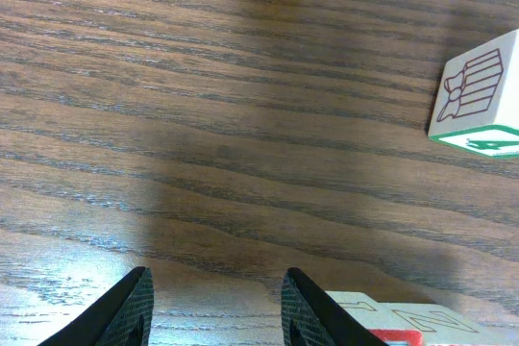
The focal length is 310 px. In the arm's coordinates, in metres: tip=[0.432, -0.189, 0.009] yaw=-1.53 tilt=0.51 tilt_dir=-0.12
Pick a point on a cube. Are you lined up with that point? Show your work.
Cube: pixel (476, 114)
Spot straight below the gripper: (207, 268)
Error right in the picture: about 0.084 m
Error up in the picture: about 0.054 m
Picture right, in the arm's axes = (cos(yaw), sin(yaw)) = (cos(-1.53), sin(-1.53)) = (0.041, -0.999)
Picture up, in the arm's axes = (-sin(yaw), cos(yaw)) = (0.999, 0.041)
Move = error right * picture right + error up * picture up = 0.084 * (0.041, -0.999) + 0.054 * (0.999, 0.041) = (0.057, -0.082) m
Goal = tip + move = (0.432, -0.189) + (0.057, -0.082) = (0.489, -0.271) m
Length of the move = sqrt(0.057^2 + (-0.082)^2) = 0.100 m
Lined up (within 0.02 m)? 0.100 >= 0.02, so no
